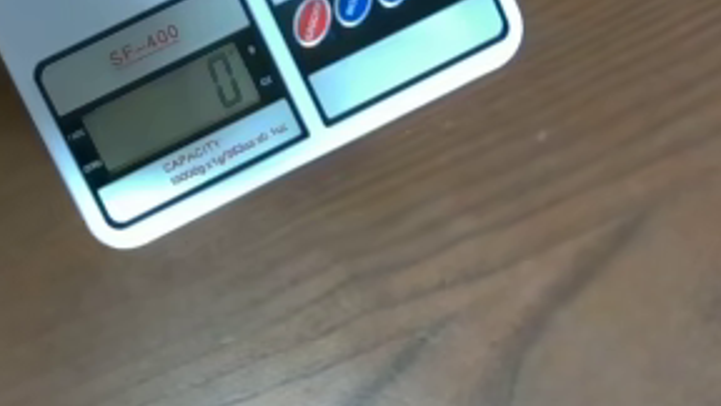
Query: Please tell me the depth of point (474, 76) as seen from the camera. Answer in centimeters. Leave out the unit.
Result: 26.9
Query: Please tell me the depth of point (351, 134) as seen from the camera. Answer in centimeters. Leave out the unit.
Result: 25.8
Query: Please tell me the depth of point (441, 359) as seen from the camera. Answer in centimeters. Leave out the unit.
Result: 27.4
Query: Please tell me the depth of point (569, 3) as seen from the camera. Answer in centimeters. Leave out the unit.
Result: 29.4
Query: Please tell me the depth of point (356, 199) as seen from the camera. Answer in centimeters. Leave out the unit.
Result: 27.1
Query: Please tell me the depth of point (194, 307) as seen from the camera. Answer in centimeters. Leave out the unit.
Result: 25.6
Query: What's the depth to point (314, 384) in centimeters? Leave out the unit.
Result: 26.3
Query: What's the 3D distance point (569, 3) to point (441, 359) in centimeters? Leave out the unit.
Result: 12.8
